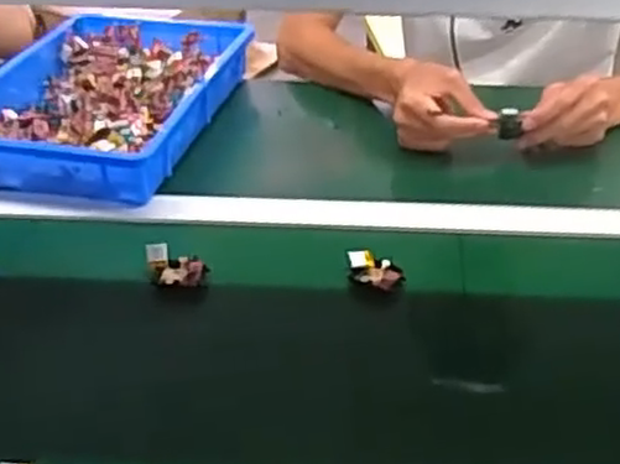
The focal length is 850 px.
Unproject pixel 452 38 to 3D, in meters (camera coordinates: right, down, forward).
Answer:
(0.183, -0.248, 1.090)

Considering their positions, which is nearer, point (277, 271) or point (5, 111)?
point (277, 271)

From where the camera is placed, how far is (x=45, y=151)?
84.6 centimetres

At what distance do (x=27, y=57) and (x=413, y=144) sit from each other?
47.7 cm

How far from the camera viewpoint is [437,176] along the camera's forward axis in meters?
0.958

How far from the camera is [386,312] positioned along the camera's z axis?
739 mm

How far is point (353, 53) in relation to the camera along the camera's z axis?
38.43 inches

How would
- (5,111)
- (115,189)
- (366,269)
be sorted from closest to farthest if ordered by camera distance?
(366,269) < (115,189) < (5,111)

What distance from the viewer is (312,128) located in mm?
978

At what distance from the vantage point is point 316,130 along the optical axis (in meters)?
0.973

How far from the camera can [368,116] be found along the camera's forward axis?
39.50 inches

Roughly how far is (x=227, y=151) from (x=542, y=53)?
1.477 ft

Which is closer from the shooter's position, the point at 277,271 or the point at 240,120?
the point at 277,271

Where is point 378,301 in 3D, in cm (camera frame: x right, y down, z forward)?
(6.0, 6.1, 73.9)

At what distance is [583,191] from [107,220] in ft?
1.648

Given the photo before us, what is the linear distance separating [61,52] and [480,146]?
0.513 meters

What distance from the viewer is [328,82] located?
1.030 m

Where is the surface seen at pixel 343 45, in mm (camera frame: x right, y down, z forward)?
(40, -218, 1000)

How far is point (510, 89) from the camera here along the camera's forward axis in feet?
3.758

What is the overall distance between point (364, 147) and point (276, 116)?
11.5 cm

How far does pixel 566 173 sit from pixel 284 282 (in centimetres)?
36.5

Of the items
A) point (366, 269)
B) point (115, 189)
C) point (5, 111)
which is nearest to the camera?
point (366, 269)
